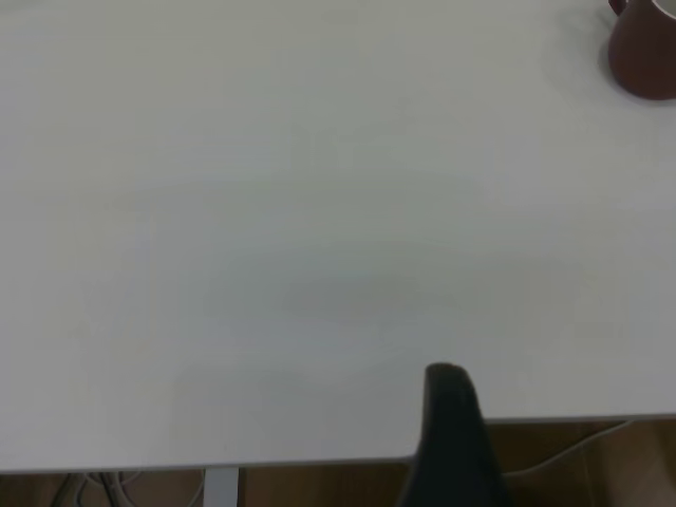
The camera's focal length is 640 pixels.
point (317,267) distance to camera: 518 mm.
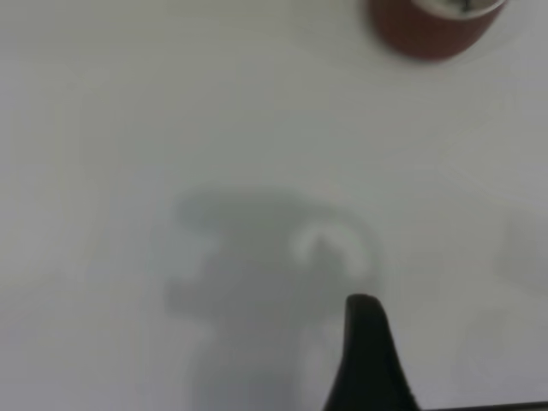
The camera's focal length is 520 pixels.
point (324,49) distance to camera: 418 mm.
